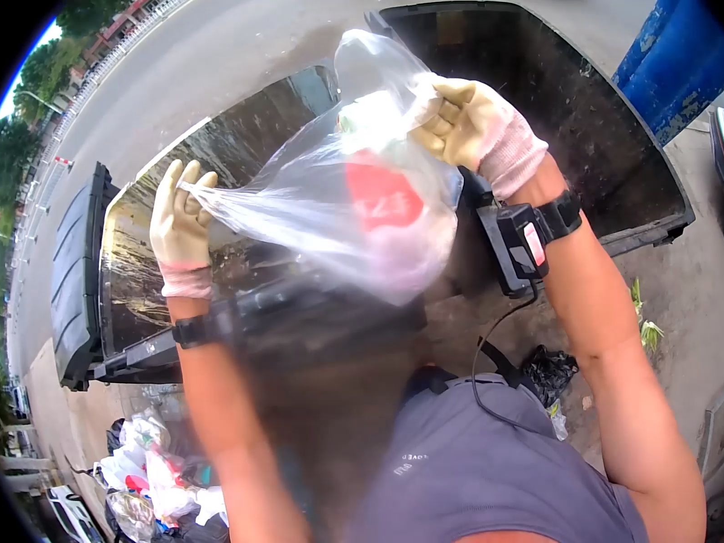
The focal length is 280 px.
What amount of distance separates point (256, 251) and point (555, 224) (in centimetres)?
162.5

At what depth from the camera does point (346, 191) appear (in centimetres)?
34.2

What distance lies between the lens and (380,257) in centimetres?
36.3

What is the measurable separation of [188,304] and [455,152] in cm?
34.3

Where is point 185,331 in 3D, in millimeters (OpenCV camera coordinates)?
(-210, 66, 276)

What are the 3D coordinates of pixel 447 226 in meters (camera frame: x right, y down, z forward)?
(0.126, -0.068, 0.396)

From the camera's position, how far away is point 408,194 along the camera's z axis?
1.150ft

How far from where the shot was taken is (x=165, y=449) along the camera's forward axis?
2.587 feet

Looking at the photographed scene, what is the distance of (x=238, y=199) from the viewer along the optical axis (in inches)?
12.71

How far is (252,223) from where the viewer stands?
1.083 ft

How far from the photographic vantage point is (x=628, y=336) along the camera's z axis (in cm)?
17.9

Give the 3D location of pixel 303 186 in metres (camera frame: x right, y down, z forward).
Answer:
(-0.074, -0.107, 0.333)

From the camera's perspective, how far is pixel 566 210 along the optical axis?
19.6cm

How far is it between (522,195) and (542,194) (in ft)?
0.066

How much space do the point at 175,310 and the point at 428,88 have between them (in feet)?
1.220

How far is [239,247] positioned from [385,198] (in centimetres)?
148.6

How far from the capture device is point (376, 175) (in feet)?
1.057
